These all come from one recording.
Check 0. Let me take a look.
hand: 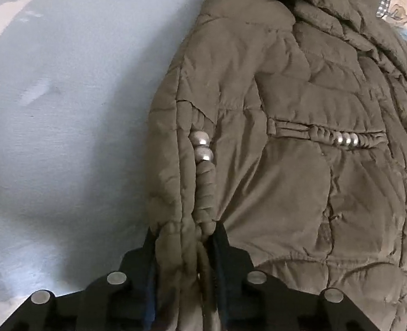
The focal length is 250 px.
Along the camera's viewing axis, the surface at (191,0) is 0.258m out.
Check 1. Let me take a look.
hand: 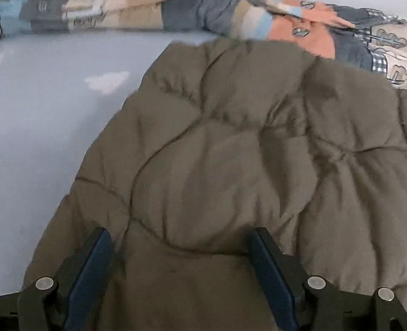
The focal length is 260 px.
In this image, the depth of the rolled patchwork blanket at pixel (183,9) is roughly 0.553m.
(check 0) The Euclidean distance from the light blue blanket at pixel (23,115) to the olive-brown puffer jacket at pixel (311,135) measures 0.209m.
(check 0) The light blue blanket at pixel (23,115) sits 0.148m from the camera.
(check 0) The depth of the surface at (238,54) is 0.176m.
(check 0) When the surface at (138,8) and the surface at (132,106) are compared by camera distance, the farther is the surface at (138,8).
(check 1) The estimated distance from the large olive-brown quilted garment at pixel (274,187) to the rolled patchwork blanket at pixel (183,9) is 0.584m.
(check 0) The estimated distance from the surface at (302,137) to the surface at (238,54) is 0.077m.
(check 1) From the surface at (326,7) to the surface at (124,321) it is 0.869m.
